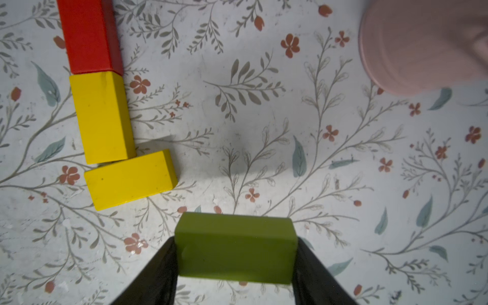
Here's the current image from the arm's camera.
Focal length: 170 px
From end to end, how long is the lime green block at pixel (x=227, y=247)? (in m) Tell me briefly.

around 0.06 meters

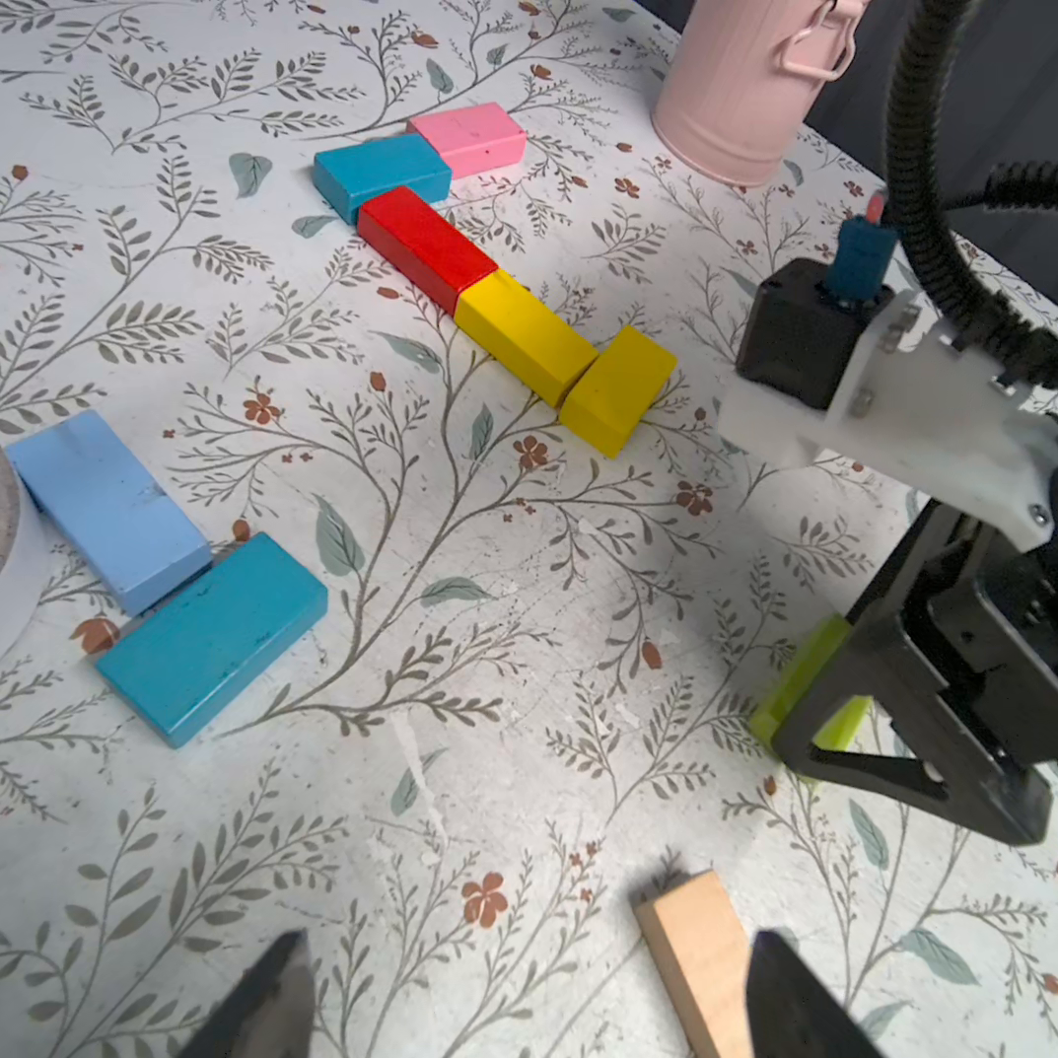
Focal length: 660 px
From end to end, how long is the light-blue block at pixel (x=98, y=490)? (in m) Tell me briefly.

around 0.06 meters

